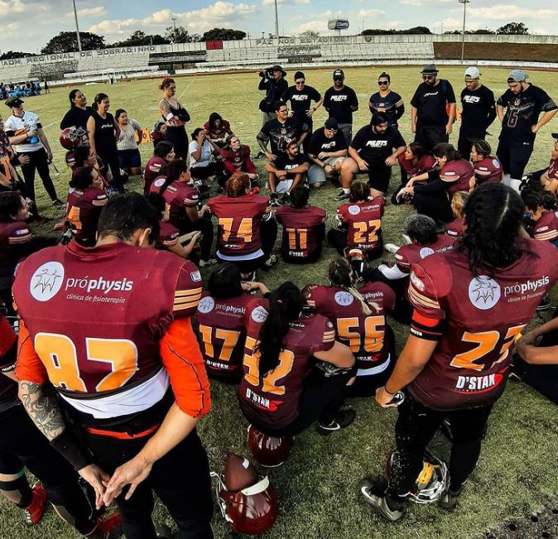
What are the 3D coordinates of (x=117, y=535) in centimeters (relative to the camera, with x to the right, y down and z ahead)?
(-115, 189, 294)

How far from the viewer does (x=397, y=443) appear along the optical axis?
2723 mm

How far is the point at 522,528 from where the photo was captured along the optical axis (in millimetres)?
2779

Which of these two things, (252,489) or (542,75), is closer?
(252,489)

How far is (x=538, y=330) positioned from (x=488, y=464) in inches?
44.5

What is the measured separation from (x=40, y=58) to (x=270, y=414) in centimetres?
7372

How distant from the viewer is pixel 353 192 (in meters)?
6.08

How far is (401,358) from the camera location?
7.70ft

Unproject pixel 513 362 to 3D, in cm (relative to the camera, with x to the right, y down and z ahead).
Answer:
(221, 87, 388)

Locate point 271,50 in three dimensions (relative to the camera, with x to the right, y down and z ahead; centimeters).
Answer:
(-121, -3366, 6331)

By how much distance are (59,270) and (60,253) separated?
90 millimetres

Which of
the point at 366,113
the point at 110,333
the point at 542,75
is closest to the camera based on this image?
the point at 110,333

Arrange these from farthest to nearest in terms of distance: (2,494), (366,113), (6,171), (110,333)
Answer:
(366,113) > (6,171) > (2,494) > (110,333)

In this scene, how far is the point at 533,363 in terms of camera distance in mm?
2643

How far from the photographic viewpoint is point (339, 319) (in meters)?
3.59

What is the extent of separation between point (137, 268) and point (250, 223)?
4.02 meters

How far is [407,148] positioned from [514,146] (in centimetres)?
209

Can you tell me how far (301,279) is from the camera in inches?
238

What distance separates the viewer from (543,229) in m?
4.62

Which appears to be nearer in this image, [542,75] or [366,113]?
[366,113]

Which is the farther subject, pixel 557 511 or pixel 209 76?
pixel 209 76

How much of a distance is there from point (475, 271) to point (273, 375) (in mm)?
1602

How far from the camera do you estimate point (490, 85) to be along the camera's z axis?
22656mm
